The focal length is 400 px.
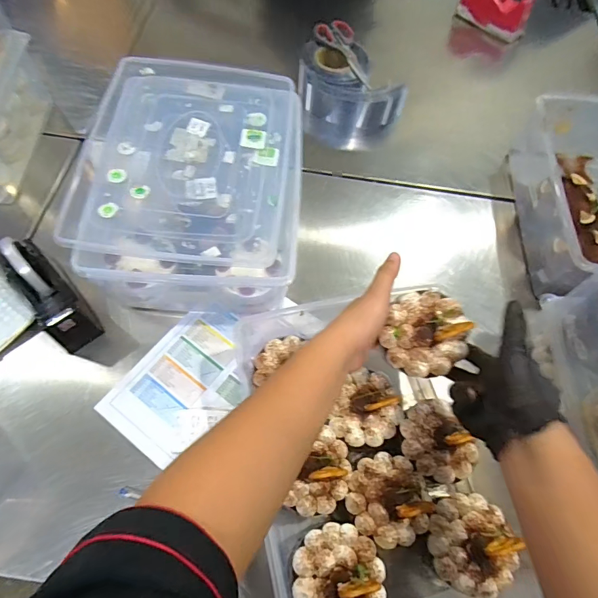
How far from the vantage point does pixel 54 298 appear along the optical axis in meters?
0.556

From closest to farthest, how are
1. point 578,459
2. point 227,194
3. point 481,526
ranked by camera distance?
point 578,459
point 481,526
point 227,194

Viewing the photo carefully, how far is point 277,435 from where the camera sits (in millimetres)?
307

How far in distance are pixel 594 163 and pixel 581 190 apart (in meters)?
0.188

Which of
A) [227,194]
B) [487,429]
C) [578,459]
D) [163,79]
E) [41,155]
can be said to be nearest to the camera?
[578,459]

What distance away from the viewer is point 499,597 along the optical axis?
431mm

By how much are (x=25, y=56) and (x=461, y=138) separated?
0.875 meters

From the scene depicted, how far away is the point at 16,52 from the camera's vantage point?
0.678 m

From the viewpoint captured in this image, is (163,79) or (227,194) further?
(163,79)

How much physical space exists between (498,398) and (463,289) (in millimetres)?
367

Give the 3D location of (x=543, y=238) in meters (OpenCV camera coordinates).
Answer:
(0.401, -0.099, 0.649)

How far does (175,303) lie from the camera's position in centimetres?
60.2

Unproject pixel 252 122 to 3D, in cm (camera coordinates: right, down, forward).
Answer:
(-7.2, -27.4, 61.6)

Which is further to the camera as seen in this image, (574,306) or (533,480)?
(574,306)

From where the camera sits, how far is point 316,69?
2.632ft

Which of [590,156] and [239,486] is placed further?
[590,156]

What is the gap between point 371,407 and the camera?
1.579ft

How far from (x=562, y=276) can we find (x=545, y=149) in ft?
0.687

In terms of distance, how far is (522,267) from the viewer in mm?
687

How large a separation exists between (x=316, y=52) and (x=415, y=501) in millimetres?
821

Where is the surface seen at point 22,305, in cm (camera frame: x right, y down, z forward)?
(-40.9, 1.0, 58.7)

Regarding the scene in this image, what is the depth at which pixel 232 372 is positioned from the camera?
1.882 feet

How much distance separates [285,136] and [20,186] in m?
0.500
